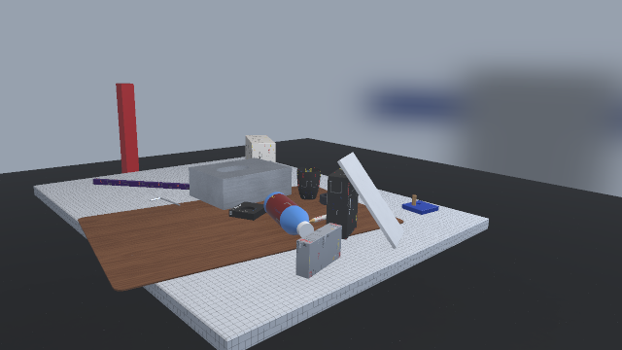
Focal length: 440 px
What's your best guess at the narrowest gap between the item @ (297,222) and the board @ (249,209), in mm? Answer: about 11 mm
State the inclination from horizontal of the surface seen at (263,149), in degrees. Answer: about 90°
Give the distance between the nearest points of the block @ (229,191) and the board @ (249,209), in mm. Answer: about 15 mm
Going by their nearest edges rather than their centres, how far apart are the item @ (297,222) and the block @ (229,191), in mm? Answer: about 98 mm
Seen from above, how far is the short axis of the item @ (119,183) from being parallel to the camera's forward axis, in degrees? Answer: about 6°
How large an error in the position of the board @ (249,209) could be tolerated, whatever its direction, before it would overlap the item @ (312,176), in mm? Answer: about 125 mm
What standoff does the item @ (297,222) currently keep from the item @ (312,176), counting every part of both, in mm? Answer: about 120 mm
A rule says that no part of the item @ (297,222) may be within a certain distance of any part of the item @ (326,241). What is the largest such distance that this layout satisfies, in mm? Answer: about 48 mm
